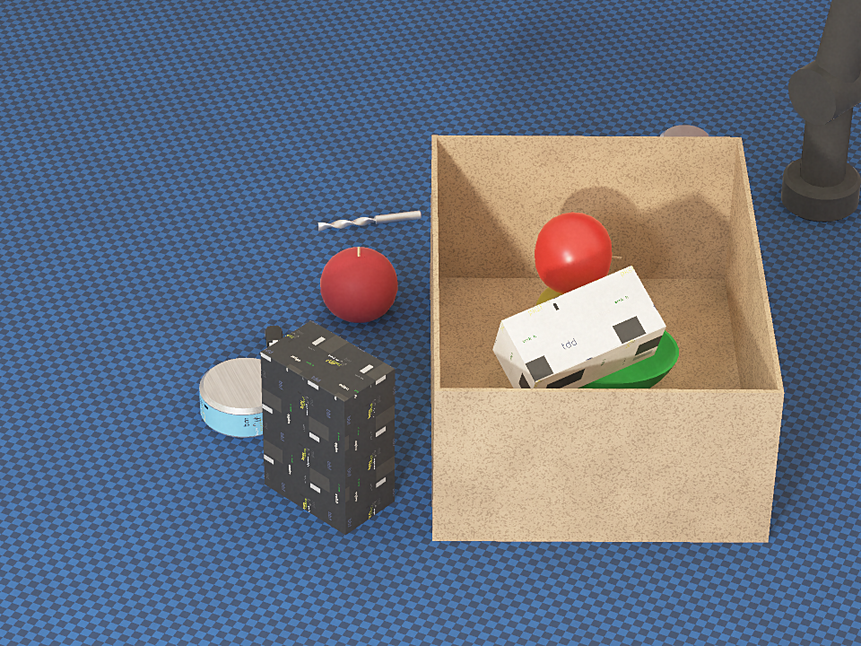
What is the longest dimension of the box seen at <328, 426> in meters? Roughly is fine.
0.2 m
Tell me if the can seen at <233, 397> would slide into a 0.03 m opening without touching the sides. (yes/no)
No
Wider than 0.2 m? I mean the box seen at <328, 426>. (yes/no)
No
